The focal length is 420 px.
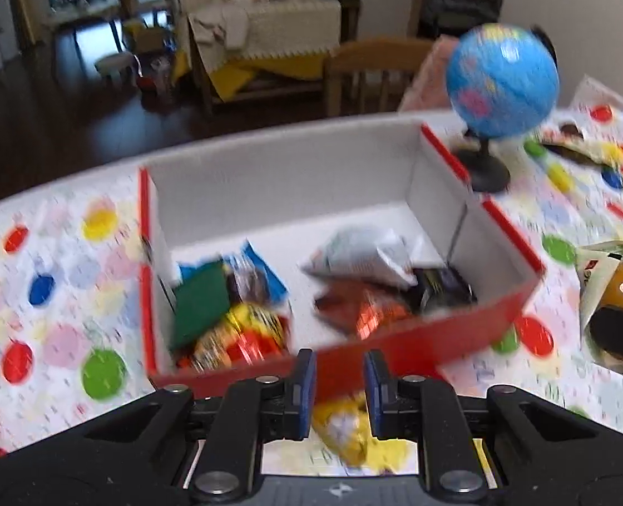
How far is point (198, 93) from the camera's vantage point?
223.0 cm

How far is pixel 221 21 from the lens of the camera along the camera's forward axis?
1.592 metres

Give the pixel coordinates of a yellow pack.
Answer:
(360, 436)

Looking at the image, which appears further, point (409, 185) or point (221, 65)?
point (221, 65)

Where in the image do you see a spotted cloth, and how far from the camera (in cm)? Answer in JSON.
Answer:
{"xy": [54, 334], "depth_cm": 34.4}

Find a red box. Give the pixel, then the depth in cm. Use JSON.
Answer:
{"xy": [504, 301], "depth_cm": 25.9}

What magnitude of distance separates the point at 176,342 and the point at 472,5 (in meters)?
3.614

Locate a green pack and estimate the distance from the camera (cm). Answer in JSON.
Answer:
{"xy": [199, 304], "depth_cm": 30.1}

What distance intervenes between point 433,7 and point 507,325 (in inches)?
131.48

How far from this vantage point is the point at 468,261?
370 millimetres

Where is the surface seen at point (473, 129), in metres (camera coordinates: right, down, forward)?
(0.191, -0.149, 0.455)

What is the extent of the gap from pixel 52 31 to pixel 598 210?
3.502 meters

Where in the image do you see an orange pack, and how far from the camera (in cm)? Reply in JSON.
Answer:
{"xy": [366, 314], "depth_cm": 30.7}

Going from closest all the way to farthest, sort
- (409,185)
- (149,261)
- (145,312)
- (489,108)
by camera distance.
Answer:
(145,312), (149,261), (489,108), (409,185)

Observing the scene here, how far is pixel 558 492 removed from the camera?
0.162 feet

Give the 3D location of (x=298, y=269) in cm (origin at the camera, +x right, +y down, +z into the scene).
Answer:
(-1.2, 1.6, 40.6)

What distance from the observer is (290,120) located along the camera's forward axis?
2004 mm

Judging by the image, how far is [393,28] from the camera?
199.0cm

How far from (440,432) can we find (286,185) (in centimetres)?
35.8

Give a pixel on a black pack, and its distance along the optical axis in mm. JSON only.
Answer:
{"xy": [441, 287], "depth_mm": 350}

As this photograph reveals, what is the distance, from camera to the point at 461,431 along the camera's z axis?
0.233ft

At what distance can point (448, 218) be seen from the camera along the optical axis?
39.2 cm

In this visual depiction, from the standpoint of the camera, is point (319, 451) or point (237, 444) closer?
point (237, 444)
